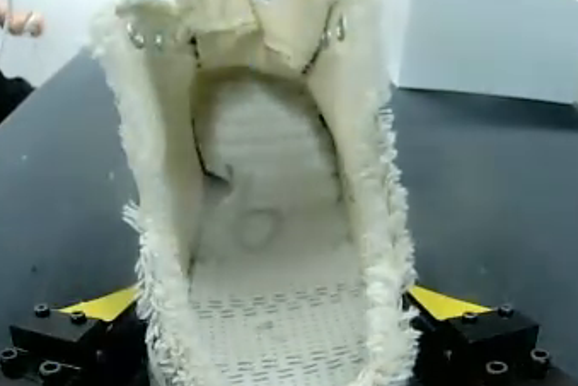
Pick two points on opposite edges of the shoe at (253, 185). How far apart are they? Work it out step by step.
Real span ≈ 7.0 cm
Opposite edges: (139, 204), (395, 162)
Span in pixels = √((395 - 139)² + (204 - 162)²) = 259 px
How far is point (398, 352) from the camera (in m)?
0.070
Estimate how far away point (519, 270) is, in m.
0.139
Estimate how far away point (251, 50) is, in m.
0.171
